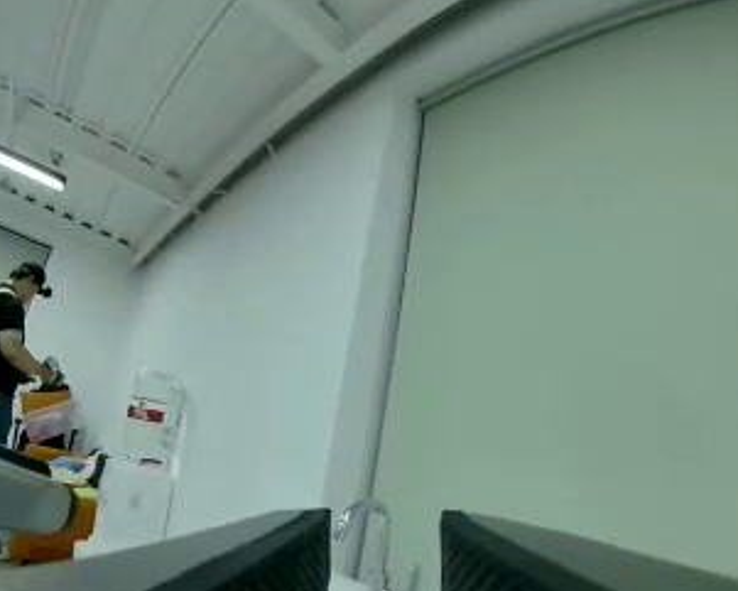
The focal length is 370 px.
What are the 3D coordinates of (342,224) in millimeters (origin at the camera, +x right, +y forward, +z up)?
(-94, 1289, 248)

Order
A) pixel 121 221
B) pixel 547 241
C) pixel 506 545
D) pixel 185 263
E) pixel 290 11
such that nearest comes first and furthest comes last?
pixel 506 545 < pixel 547 241 < pixel 290 11 < pixel 185 263 < pixel 121 221

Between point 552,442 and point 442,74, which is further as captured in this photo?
point 442,74

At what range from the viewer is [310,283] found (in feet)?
4.20

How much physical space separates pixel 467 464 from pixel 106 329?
426.6 cm

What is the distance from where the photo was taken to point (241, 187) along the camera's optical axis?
2.36 m

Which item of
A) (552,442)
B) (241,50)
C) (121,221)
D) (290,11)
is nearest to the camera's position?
(552,442)

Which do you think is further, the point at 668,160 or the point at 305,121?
the point at 305,121

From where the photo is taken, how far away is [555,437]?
2.249 feet

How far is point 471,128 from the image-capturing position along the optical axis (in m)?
1.27

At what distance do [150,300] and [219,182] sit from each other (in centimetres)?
138.1

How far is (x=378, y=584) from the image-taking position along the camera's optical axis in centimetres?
58.9

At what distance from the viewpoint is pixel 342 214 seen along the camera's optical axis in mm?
1316

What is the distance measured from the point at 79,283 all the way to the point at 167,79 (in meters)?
2.89

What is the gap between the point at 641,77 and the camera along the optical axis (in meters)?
0.87

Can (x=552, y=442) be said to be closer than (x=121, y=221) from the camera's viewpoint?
Yes

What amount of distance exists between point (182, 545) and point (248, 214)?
2.11 meters

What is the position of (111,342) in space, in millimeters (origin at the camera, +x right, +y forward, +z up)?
(-2863, 3666, -470)

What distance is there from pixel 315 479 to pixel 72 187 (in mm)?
3729

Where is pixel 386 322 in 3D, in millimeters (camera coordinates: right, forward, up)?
(52, 1122, -82)

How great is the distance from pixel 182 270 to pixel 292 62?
1.66 meters

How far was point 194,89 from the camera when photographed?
1.96 m

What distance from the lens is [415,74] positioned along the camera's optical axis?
1.43 metres
